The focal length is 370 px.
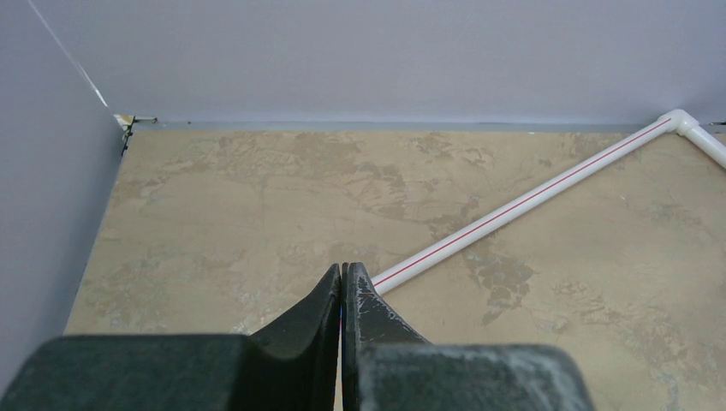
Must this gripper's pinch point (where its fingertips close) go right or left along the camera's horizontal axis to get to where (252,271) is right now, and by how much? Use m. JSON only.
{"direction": "left", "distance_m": 0.149}

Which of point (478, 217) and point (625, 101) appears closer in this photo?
point (478, 217)

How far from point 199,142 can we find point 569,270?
0.608m

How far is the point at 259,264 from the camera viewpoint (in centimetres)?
50.5

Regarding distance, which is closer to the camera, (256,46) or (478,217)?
(256,46)

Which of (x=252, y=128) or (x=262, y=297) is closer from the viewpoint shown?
(x=262, y=297)

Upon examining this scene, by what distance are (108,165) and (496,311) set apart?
62.7cm

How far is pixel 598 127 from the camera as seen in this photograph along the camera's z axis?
69.1 cm

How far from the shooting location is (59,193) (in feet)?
1.614

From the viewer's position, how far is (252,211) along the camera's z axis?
0.544 meters

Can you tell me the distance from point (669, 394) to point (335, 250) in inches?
18.42

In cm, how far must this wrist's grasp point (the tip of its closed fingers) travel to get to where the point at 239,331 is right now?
37.0

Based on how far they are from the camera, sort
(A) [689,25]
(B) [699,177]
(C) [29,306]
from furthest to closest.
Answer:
(B) [699,177] > (A) [689,25] > (C) [29,306]

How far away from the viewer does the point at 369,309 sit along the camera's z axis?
94 millimetres

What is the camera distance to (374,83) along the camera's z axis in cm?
59.0

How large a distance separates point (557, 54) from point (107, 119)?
0.727 meters

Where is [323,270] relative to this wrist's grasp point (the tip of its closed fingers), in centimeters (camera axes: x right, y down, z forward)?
(-5.5, 5.9, 35.9)

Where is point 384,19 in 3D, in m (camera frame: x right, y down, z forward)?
(0.022, -0.256, 0.493)

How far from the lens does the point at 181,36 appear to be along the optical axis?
50.0 cm

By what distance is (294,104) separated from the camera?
2.030 feet

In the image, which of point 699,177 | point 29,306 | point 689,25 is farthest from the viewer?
point 699,177

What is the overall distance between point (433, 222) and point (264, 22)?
365 mm

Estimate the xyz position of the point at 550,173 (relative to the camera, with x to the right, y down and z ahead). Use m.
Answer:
(0.310, -0.061, 0.621)

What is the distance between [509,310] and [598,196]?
26.8 cm

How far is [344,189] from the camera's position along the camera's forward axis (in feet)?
1.883

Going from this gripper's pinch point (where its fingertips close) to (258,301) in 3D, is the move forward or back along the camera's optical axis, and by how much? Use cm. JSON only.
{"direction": "forward", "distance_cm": 33.1}

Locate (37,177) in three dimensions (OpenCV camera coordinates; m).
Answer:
(-0.415, -0.039, 0.456)
